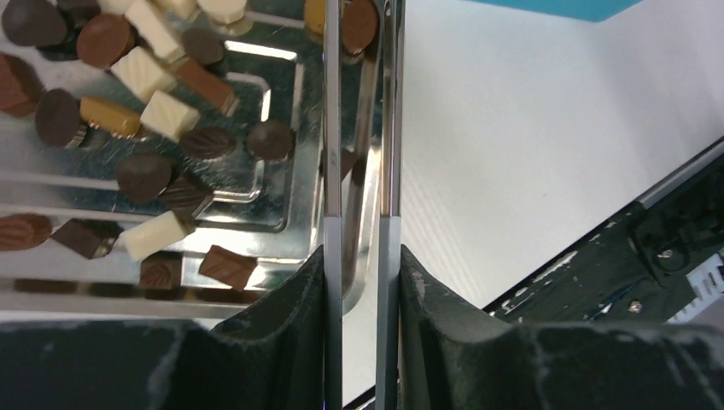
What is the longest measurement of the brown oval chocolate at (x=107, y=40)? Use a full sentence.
Tip to tip, the brown oval chocolate at (x=107, y=40) measures about 3.7 cm.
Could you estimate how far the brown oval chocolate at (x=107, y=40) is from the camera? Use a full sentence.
The brown oval chocolate at (x=107, y=40) lies at roughly 22.9 cm from the camera.
